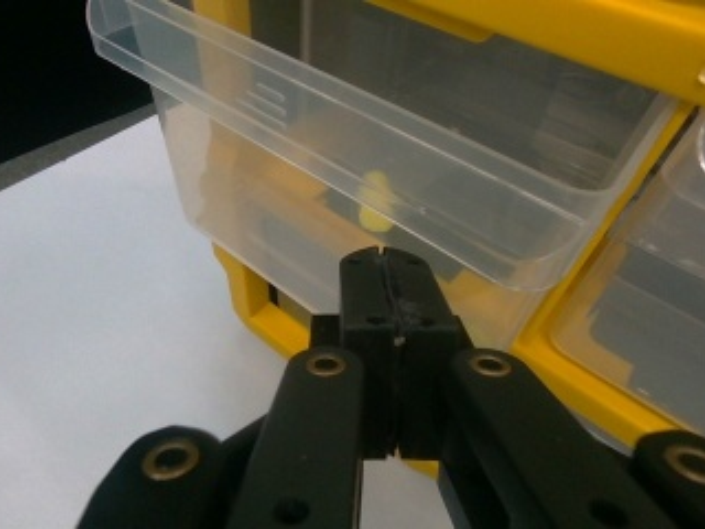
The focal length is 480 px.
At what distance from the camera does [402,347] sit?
0.08 metres

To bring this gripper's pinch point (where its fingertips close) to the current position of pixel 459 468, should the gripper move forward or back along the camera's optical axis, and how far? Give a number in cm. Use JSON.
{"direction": "back", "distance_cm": 4.3}

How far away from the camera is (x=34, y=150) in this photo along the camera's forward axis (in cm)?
111.1

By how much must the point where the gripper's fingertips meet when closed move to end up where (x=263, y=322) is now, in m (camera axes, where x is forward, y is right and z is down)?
(0.144, -0.052, 0.025)

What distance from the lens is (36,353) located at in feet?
0.86

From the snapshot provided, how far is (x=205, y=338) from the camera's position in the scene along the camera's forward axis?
277mm

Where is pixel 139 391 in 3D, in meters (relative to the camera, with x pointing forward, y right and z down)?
(0.253, -0.115, 0.068)

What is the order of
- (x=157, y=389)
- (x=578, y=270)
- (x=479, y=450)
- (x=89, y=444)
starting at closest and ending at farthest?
(x=479, y=450), (x=578, y=270), (x=89, y=444), (x=157, y=389)

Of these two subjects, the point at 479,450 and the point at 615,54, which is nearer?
the point at 479,450

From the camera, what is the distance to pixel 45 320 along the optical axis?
0.904 ft

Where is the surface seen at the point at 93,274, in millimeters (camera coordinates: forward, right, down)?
(300, -166, 6)

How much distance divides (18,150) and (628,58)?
1.31 m

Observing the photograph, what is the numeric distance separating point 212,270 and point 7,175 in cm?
106.2

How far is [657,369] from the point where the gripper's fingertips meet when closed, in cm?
8.2

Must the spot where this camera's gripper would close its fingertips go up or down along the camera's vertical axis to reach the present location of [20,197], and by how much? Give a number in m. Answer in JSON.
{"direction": "up", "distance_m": 0.056}

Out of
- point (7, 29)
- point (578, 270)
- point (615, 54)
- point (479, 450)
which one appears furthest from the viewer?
point (7, 29)

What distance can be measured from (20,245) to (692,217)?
0.36m

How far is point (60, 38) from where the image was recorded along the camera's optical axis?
99.2 centimetres

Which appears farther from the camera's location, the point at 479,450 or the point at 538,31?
the point at 538,31

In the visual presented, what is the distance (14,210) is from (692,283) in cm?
38.9

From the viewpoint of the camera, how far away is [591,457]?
0.05 metres

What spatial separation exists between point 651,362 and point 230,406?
0.20 meters

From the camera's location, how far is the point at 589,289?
12.9 cm

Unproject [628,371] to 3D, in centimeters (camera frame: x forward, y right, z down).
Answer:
(13.6, 7.7, 3.0)

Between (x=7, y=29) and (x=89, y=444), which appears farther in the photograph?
(x=7, y=29)

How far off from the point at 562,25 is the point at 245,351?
230mm

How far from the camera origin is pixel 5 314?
0.28m
